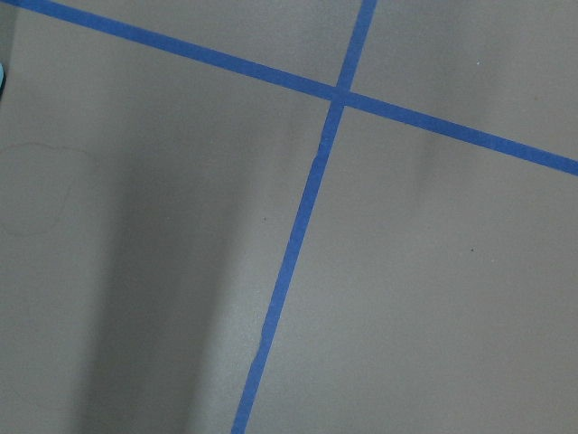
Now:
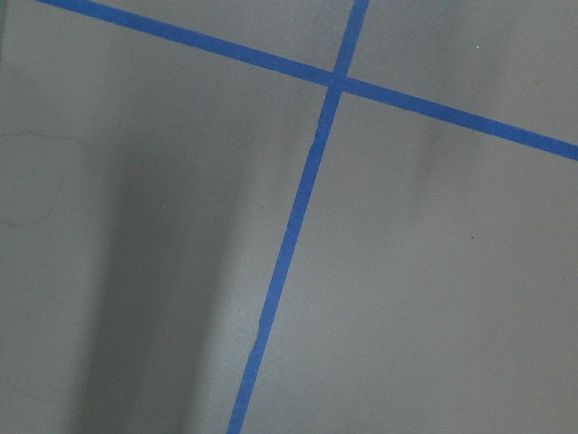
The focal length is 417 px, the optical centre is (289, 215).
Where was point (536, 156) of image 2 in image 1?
[535, 171]
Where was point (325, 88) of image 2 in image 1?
[328, 102]
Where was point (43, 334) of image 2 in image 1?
[48, 342]
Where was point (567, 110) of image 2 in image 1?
[565, 126]
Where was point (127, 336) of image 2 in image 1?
[131, 345]
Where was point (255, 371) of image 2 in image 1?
[256, 380]
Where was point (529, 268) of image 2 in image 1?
[528, 280]
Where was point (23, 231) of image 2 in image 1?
[29, 241]
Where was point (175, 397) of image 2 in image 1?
[178, 405]
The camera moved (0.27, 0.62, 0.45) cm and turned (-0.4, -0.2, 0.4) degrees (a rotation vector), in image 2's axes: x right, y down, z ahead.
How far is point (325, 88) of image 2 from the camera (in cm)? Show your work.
Match in image 1: (328, 102)
Lens distortion: small
Without the rotation = (328, 102) rotated by (0.4, 0.2, -0.4) degrees = (329, 99)
Parallax in y = 99 - 88 = 11 px
Pixels from centre = 99 - 215 = -116 px
Depth = (focal length * move down - pixels from centre * move ahead) / parallax = (417 * 0.62 - (-116) * 0.45) / 11 = (258.54 - (-52.2)) / 11 = 310.74 / 11 = 28.2 cm
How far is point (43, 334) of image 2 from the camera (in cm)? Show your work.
Match in image 1: (48, 342)
Lens distortion: small
Without the rotation = (48, 342) rotated by (0.4, 0.2, -0.4) degrees = (51, 340)
Parallax in x = 51 - 43 = 8 px, too small to triangulate
Depth: about 31.0 cm
